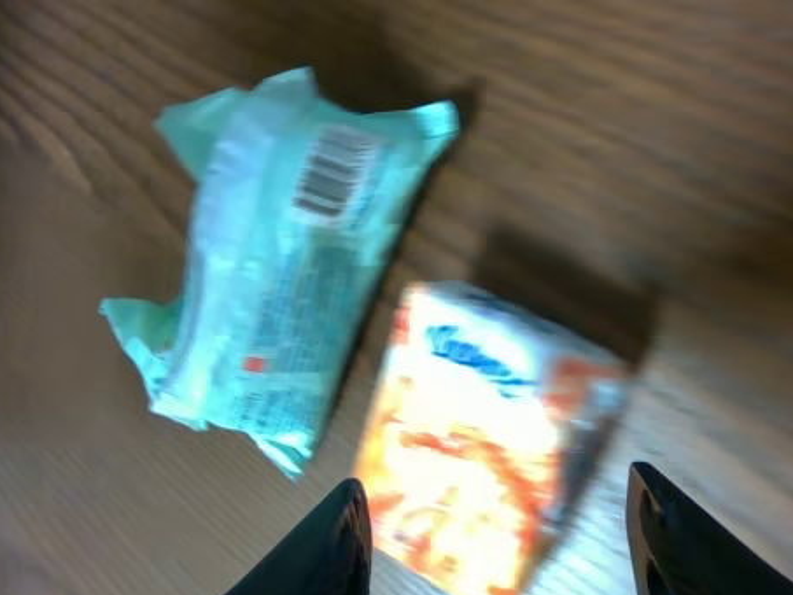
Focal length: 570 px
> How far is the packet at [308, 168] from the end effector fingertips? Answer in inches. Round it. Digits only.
4
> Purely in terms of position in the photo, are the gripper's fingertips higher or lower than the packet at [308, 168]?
lower
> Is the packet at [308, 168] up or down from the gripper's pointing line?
up
